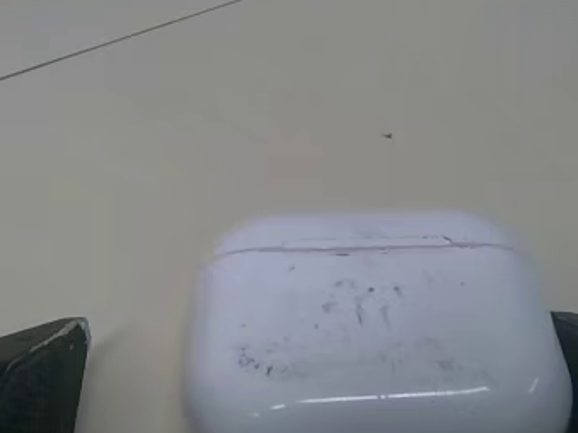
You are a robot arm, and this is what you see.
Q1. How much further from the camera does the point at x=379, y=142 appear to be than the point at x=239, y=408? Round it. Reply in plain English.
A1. The extra depth of the point at x=379, y=142 over the point at x=239, y=408 is 7 centimeters.

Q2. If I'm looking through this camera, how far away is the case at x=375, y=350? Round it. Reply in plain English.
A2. The z-distance from the camera to the case at x=375, y=350 is 8 centimeters.

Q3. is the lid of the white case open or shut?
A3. it's shut

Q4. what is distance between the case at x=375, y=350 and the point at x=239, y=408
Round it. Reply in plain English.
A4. distance from the case at x=375, y=350 to the point at x=239, y=408 is roughly 2 centimeters

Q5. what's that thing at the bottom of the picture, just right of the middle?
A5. it's a white rounded case that looks like one for wireless earbuds.

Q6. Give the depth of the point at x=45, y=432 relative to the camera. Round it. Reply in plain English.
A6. The point at x=45, y=432 appears at a camera distance of 8 centimeters.

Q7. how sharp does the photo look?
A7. it's a bit soft and hazy, with some blur around the edges of things.

